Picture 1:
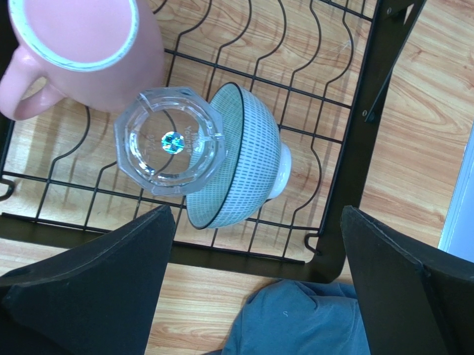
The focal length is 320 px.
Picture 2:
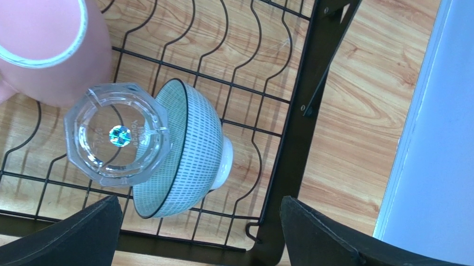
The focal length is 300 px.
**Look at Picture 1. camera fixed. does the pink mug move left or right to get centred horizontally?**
Right.

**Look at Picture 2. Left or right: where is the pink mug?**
Left.

